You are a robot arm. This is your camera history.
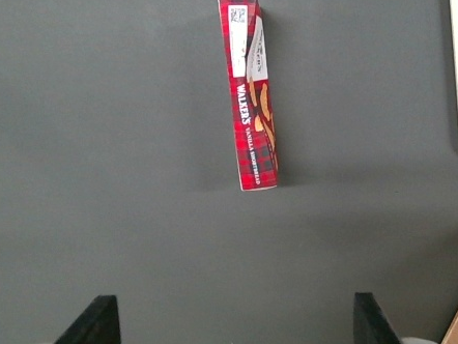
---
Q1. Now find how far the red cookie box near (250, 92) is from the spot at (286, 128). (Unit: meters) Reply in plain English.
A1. The red cookie box near (250, 92) lies at a distance from the spot at (286, 128) of about 0.117 metres.

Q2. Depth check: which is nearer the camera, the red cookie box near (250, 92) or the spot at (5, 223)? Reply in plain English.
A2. Of the two, the red cookie box near (250, 92) and the spot at (5, 223), the one nearest the camera is the red cookie box near (250, 92).

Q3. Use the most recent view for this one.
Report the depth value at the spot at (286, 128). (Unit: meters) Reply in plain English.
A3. The spot at (286, 128) has a depth from the camera of 0.538 metres.

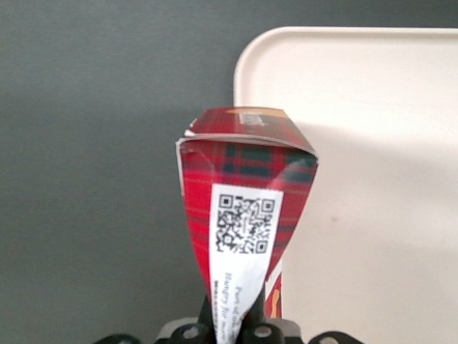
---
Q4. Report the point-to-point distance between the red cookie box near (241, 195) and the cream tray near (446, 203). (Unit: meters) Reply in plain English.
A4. distance from the red cookie box near (241, 195) to the cream tray near (446, 203) is roughly 0.213 metres

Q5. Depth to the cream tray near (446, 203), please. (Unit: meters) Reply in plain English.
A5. Relative to the camera, the cream tray near (446, 203) sits at a depth of 0.270 metres.

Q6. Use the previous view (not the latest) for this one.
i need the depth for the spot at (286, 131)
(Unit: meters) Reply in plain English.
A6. The z-distance from the camera to the spot at (286, 131) is 0.540 metres.

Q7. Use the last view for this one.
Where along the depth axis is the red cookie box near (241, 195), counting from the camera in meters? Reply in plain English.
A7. The red cookie box near (241, 195) has a depth from the camera of 0.119 metres.

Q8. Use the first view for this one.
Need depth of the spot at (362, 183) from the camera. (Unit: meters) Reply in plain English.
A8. The estimated depth of the spot at (362, 183) from the camera is 0.545 metres.

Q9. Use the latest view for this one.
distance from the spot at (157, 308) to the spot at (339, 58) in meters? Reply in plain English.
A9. Straight-line distance, the spot at (157, 308) to the spot at (339, 58): 0.229 metres.

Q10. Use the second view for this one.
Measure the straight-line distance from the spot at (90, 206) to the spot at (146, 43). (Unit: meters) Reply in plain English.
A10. The distance from the spot at (90, 206) to the spot at (146, 43) is 0.125 metres.

